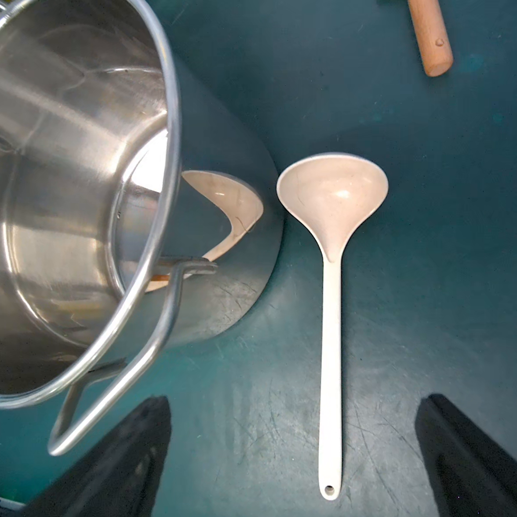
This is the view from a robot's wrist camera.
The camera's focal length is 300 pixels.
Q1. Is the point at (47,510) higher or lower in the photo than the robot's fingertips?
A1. Lower.

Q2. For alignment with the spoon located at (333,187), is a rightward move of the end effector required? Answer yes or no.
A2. Yes.

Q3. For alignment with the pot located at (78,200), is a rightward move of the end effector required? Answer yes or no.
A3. No.

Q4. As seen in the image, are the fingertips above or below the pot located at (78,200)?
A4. Below.

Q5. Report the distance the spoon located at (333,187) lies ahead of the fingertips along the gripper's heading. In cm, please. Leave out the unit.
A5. 18.9

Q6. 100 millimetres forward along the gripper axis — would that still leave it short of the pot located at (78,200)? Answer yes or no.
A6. Yes.

